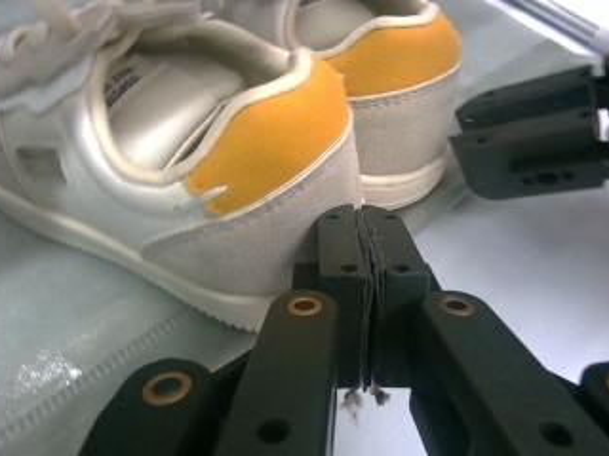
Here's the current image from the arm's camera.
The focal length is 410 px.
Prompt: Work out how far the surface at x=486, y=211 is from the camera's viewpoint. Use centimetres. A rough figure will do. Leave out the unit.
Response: 17

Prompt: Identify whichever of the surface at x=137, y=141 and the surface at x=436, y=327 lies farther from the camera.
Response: surface at x=137, y=141

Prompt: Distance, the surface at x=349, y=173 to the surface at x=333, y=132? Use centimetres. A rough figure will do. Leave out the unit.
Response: 1

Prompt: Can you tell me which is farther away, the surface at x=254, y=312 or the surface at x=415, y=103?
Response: surface at x=415, y=103

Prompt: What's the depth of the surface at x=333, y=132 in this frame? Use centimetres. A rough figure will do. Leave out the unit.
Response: 10

